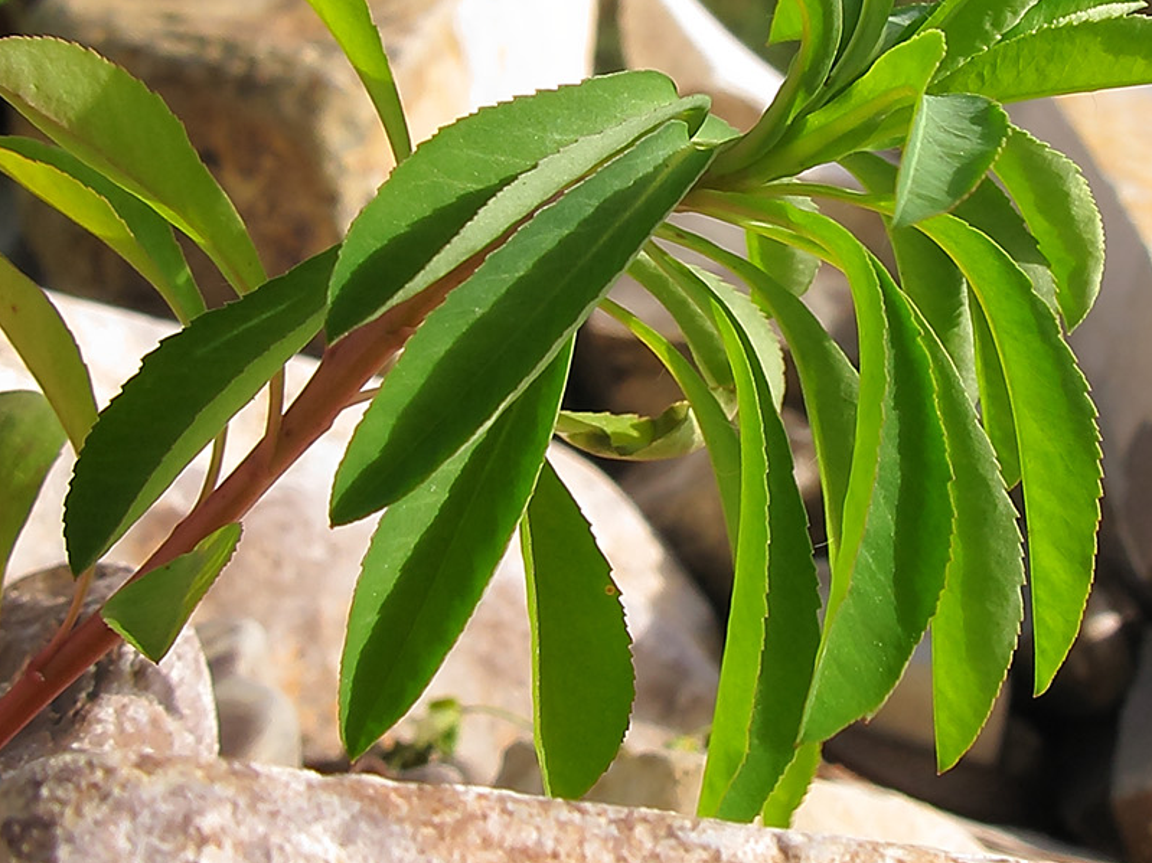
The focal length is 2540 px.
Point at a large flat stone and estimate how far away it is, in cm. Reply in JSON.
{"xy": [257, 18], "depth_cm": 78.4}
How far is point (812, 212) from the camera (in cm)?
33.6
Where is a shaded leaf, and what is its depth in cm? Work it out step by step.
Location: (574, 641)
Opposite edges: (551, 466), (586, 791)
Span in pixels = sqrt((586 - 551)^2 + (791 - 466)^2) = 327 px
Real span: about 4.4 cm
Distance from the camera = focal length * real span / span in pixels = 2540 * 4.4 / 327 = 34.2 cm
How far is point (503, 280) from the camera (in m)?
0.295
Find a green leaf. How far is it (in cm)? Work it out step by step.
Location: (761, 611)
Opposite edges: (738, 327), (753, 819)
Span in pixels = sqrt((753 - 738)^2 + (819 - 327)^2) = 492 px
Real span: about 6.3 cm
Distance from the camera = focal length * real span / span in pixels = 2540 * 6.3 / 492 = 32.5 cm
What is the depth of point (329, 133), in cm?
72.1
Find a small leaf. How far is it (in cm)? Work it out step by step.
Location: (439, 561)
Opposite edges: (342, 742), (565, 342)
Span in pixels = sqrt((565 - 342)^2 + (742 - 342)^2) = 458 px
Real span: about 5.6 cm
Distance from the camera = focal length * real span / span in pixels = 2540 * 5.6 / 458 = 31.1 cm
